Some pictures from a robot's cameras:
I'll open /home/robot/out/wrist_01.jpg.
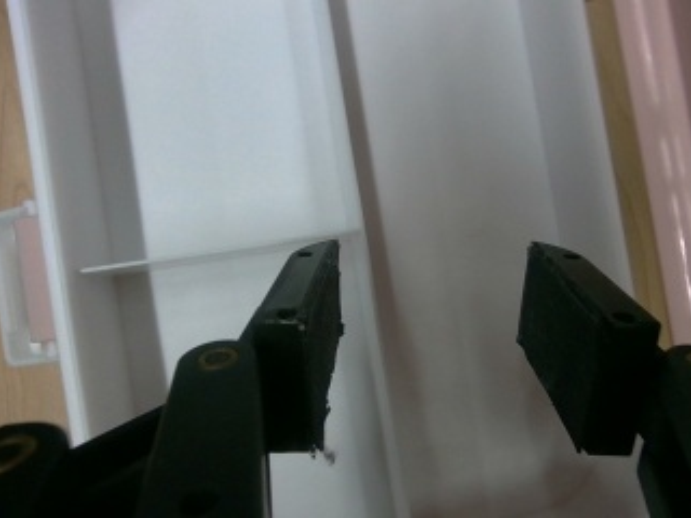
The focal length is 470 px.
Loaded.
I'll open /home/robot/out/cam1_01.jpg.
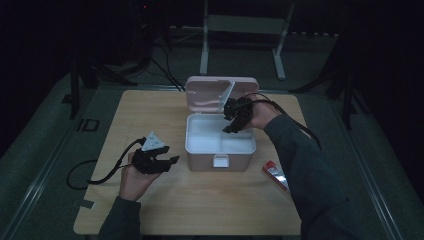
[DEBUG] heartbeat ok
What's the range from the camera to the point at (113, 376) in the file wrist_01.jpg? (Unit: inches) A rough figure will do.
5 in
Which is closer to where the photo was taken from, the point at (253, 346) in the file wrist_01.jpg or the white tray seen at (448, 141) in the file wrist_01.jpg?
the point at (253, 346) in the file wrist_01.jpg
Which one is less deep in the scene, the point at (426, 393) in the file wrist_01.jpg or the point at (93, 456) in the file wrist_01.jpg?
the point at (93, 456) in the file wrist_01.jpg
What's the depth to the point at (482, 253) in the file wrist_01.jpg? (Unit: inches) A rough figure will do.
6 in
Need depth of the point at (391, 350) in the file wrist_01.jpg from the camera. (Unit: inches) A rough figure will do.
6 in
